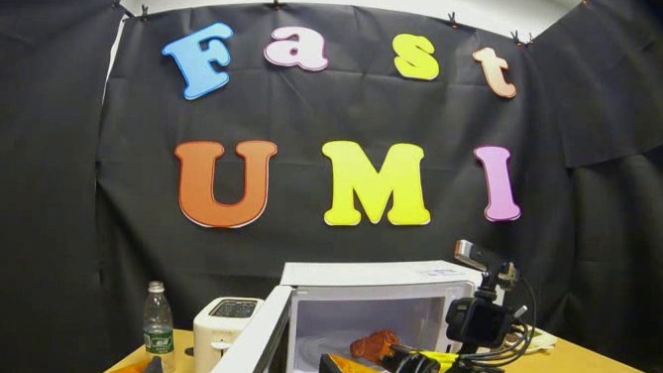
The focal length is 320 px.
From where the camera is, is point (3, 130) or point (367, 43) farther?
point (367, 43)

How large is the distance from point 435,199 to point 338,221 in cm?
32.3

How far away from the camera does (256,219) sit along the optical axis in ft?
2.876

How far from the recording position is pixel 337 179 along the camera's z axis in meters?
0.948

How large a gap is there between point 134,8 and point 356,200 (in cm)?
126.9

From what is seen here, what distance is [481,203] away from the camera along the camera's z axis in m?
0.976

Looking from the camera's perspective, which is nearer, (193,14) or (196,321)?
(196,321)

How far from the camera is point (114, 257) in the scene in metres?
0.744

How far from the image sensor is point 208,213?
0.851m

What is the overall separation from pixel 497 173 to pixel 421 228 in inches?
14.66

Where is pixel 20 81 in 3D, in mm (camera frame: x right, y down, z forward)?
(-752, -355, 474)

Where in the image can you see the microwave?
[384, 276]

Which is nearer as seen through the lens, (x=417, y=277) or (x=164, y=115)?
(x=417, y=277)

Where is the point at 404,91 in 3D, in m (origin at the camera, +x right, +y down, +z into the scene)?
(0.270, -0.373, 1.052)

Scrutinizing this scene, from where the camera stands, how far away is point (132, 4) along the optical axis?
95.3 centimetres

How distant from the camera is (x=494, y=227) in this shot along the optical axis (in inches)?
38.14

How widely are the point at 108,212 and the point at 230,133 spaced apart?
0.466 m

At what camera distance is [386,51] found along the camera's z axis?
3.558ft
